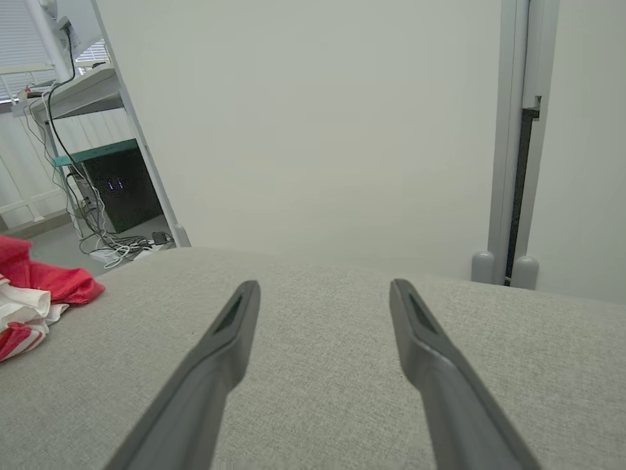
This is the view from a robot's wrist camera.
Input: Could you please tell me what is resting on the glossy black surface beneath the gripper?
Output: The surface is actually matte light grey, with fabric on it.
Input: what is distance of the pale wall panel @ (326, 130) to the camera
Output: 27.2 inches
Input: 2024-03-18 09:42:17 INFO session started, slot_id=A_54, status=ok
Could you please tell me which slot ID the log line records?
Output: A_54
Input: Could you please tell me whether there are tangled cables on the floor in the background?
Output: Yes, there are tangled cables on the floor at the left.
Input: How far apart are pixel (489, 247) and the pale wall panel @ (326, 130) in real space, point to point?
Output: 15.7 inches
Input: distance from camera to pixel (280, 243)?
Output: 36.0 inches
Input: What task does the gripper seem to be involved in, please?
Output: Possibly handling or folding cloth
Input: I'd like the distance from the camera to pixel (240, 444).
Output: 7.0 inches
